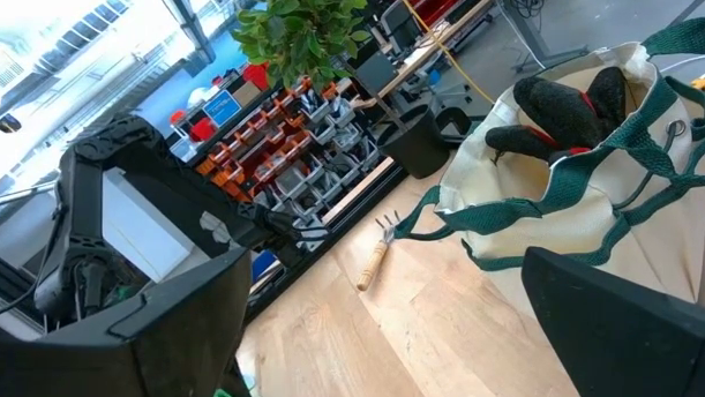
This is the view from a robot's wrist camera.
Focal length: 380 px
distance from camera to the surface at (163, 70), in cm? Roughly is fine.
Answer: About 403 cm.
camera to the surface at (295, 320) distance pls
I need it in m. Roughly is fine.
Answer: About 0.61 m.
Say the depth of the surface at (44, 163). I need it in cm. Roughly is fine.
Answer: About 385 cm.
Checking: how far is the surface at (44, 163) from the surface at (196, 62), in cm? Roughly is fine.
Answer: About 190 cm.
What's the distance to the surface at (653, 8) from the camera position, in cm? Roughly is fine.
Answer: About 253 cm.
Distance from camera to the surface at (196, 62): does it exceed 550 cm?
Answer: No.
